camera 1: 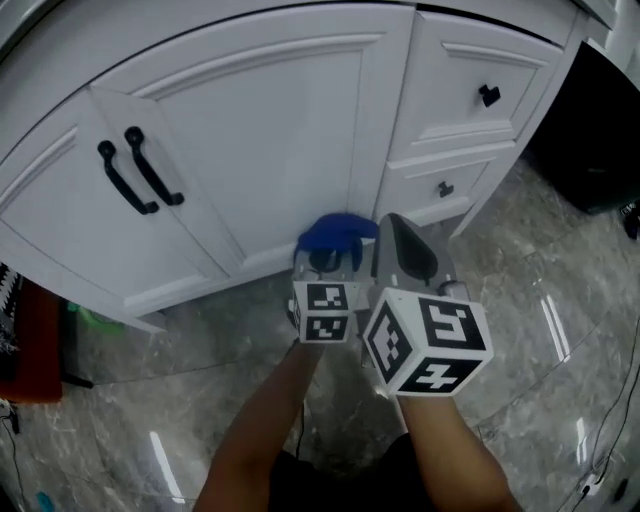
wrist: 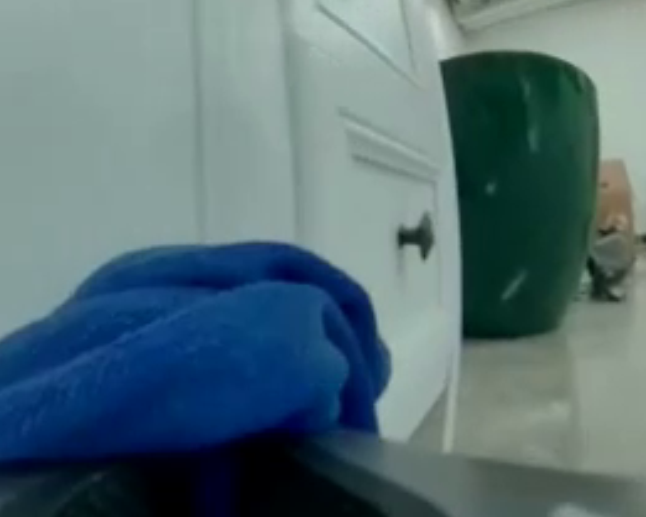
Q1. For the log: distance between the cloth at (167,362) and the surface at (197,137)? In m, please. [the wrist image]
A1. 0.080 m

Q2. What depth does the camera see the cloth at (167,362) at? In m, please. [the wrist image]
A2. 0.069 m

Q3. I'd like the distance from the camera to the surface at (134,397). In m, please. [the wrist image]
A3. 0.065 m

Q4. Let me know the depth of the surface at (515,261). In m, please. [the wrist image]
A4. 0.879 m

